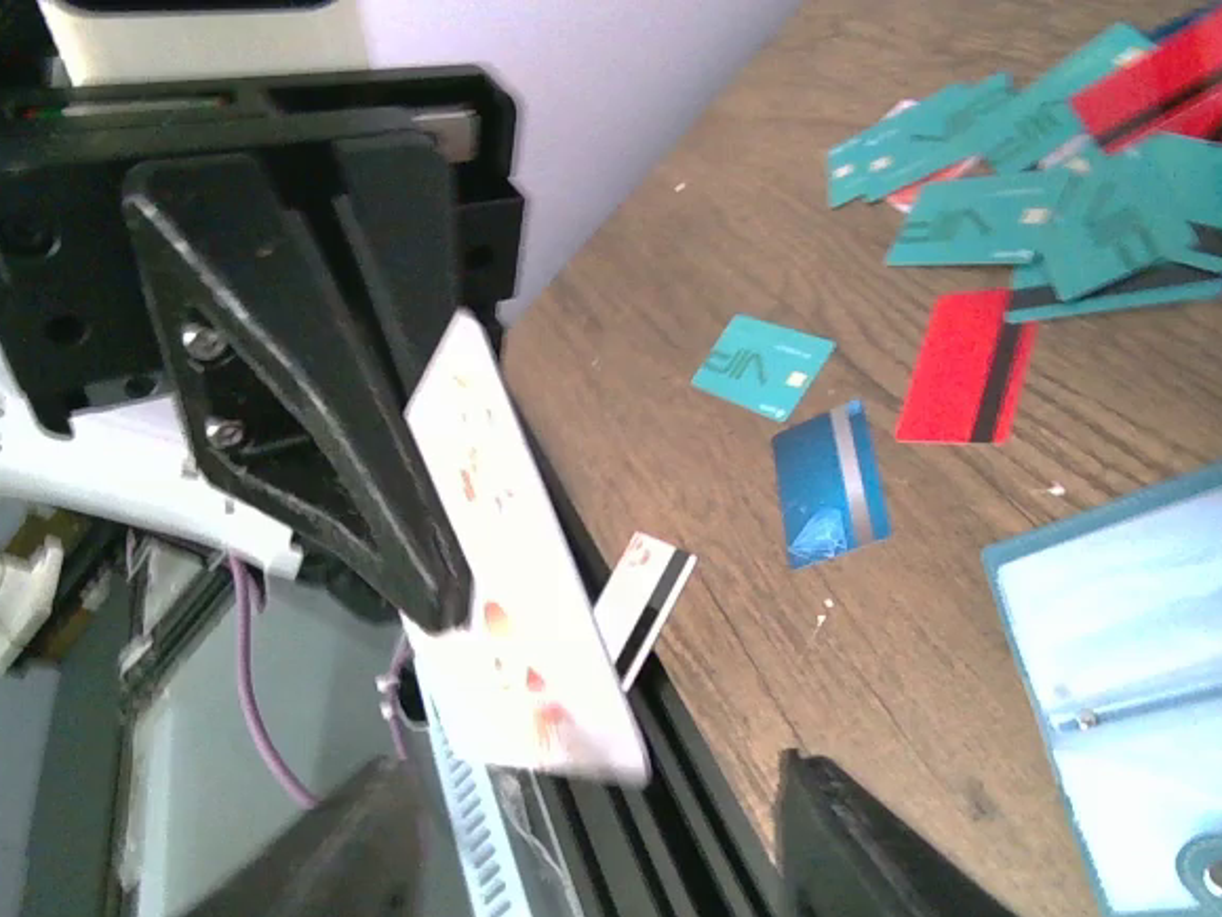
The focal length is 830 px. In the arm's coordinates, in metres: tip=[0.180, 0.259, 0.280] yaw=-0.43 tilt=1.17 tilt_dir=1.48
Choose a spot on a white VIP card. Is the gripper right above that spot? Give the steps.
White VIP card: pixel (519, 684)
Where the gripper would land: (601, 802)
Error right in the image: about -0.014 m
Error up in the image: about 0.019 m
Image right, in the arm's axes = (cos(yaw), sin(yaw)) = (cos(-0.43), sin(-0.43)) = (0.909, -0.417)
Image up, in the arm's axes = (-sin(yaw), cos(yaw)) = (0.417, 0.909)
Move = error right * image right + error up * image up = -0.014 * (0.909, -0.417) + 0.019 * (0.417, 0.909) = (-0.005, 0.023) m
New position = tip + move = (0.180, 0.259) + (-0.005, 0.023) = (0.175, 0.282) m
Length of the move = sqrt((-0.005)^2 + 0.023^2) = 0.024 m
Lined up (within 0.02 m)? 0.024 >= 0.02, so no
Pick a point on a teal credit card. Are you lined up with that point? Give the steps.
Teal credit card: pixel (982, 220)
Where the gripper would land: (601, 802)
Error right in the image: about 0.054 m
Error up in the image: about 0.343 m
Image right, in the arm's axes = (cos(yaw), sin(yaw)) = (cos(-0.43), sin(-0.43)) = (0.909, -0.417)
Image up, in the arm's axes = (-sin(yaw), cos(yaw)) = (0.417, 0.909)
Move = error right * image right + error up * image up = 0.054 * (0.909, -0.417) + 0.343 * (0.417, 0.909) = (0.192, 0.289) m
New position = tip + move = (0.180, 0.259) + (0.192, 0.289) = (0.372, 0.548) m
Length of the move = sqrt(0.192^2 + 0.289^2) = 0.347 m
Lined up (within 0.02 m)? 0.347 >= 0.02, so no
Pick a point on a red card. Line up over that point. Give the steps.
Red card: pixel (968, 374)
Where the gripper would land: (601, 802)
Error right in the image: about 0.021 m
Error up in the image: about 0.256 m
Image right, in the arm's axes = (cos(yaw), sin(yaw)) = (cos(-0.43), sin(-0.43)) = (0.909, -0.417)
Image up, in the arm's axes = (-sin(yaw), cos(yaw)) = (0.417, 0.909)
Move = error right * image right + error up * image up = 0.021 * (0.909, -0.417) + 0.256 * (0.417, 0.909) = (0.126, 0.224) m
New position = tip + move = (0.180, 0.259) + (0.126, 0.224) = (0.306, 0.483) m
Length of the move = sqrt(0.126^2 + 0.224^2) = 0.257 m
Lined up already (within 0.02 m)? 0.257 >= 0.02, so no
